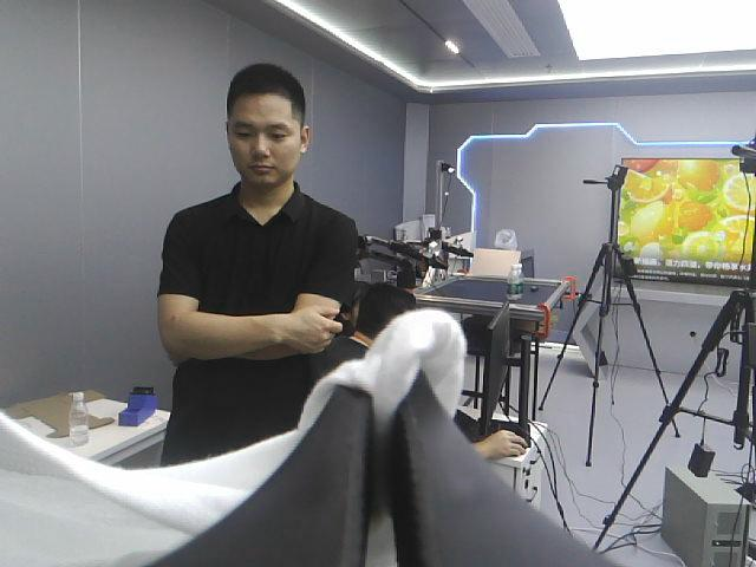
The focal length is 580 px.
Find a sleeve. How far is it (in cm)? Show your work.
Position in the image: (180, 277)
Opposite edges: (179, 293), (186, 216)
Span in the image = sqrt((186 - 179)^2 + (293 - 216)^2) = 77 px
Physical span ≈ 16.1 cm
Distance = focal length * physical span / span in the image = 580 * 16.1 / 77 = 121.3 cm
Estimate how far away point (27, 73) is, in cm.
210.4
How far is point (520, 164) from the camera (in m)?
5.245
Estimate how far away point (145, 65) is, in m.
2.591
